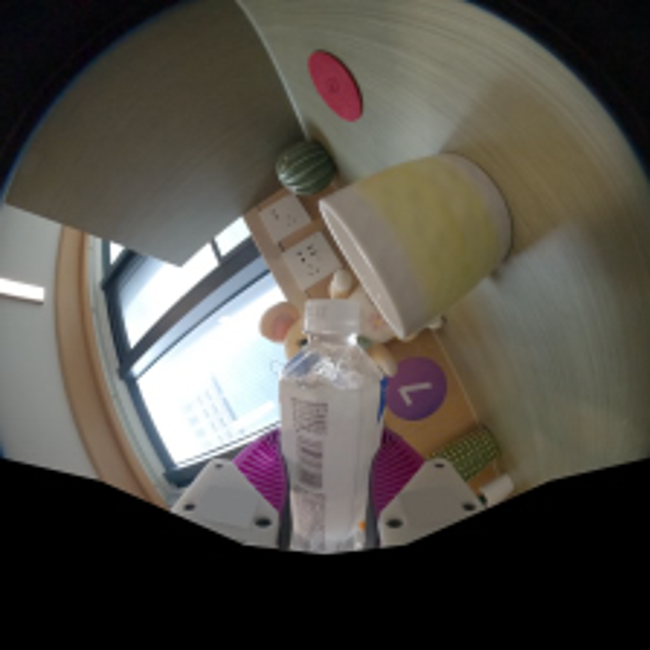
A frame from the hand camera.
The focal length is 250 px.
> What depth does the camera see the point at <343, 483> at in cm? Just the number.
10.2
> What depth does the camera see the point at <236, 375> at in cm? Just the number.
120.8
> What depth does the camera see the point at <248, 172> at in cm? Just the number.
40.1
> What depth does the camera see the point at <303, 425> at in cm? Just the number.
10.0
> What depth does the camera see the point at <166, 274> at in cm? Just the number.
128.4
